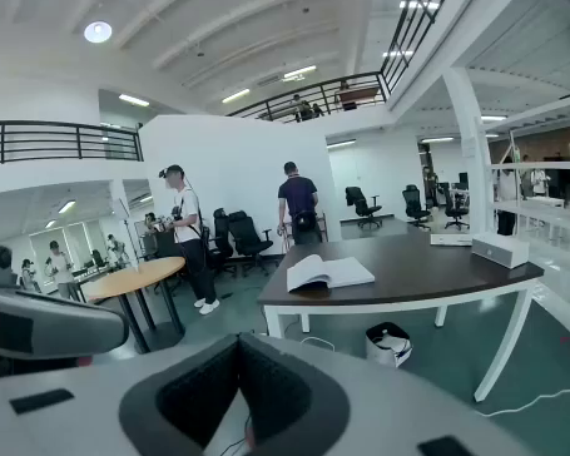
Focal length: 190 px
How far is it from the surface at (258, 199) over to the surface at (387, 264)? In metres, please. Just about 2.92 meters.
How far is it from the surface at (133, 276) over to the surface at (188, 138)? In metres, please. Just about 3.40 meters.
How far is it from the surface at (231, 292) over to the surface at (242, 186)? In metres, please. Just about 2.02 meters.
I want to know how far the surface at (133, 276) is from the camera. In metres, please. It's 1.29 meters away.
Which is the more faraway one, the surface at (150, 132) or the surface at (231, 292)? The surface at (150, 132) is the more distant one.
